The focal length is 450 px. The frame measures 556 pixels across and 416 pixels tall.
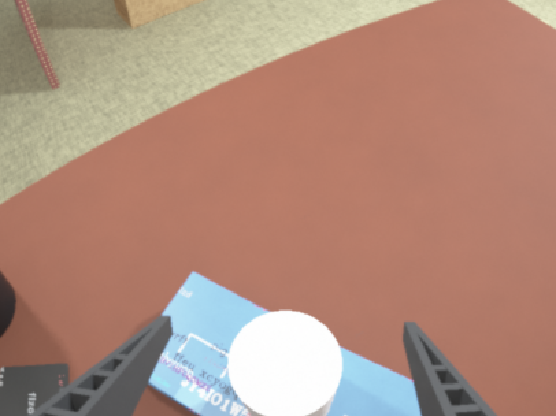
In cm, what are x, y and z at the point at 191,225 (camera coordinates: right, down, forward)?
(-6.0, 1.2, 30.5)

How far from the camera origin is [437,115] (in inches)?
14.33

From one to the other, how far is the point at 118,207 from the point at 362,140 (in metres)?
0.194

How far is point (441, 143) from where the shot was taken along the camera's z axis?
0.344 m

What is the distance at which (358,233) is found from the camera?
29.6 cm

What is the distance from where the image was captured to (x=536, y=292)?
0.262 metres

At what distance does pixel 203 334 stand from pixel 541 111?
0.359 meters

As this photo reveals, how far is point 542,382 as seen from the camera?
0.225 metres

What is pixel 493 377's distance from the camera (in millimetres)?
231

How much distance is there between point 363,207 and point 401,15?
283 mm

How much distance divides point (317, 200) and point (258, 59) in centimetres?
123.6

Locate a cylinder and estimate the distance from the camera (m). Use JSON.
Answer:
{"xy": [285, 371], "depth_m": 0.167}

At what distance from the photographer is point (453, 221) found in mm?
299

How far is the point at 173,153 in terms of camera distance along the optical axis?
0.345m

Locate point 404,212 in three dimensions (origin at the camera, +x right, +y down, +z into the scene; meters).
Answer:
(0.088, 0.003, 0.304)
